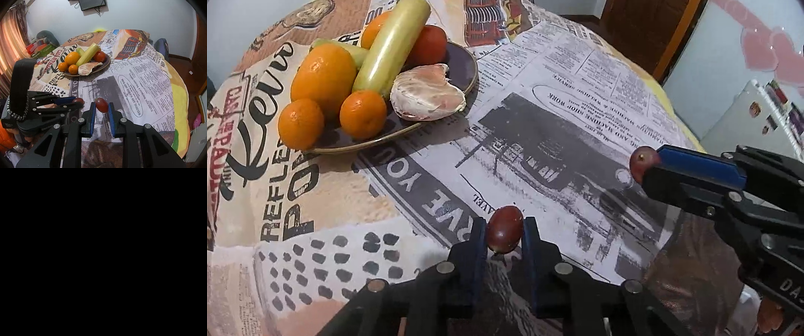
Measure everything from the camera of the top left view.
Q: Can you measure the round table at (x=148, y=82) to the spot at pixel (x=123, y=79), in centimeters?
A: I get 7.4 cm.
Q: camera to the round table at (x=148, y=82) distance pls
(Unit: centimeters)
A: I'd say 19.4 cm.
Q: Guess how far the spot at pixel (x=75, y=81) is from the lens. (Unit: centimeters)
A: 25.3 cm, roughly.
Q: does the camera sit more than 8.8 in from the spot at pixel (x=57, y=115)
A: no
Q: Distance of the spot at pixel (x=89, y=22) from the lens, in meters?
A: About 1.017 m.
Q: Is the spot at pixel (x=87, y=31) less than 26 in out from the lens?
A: no
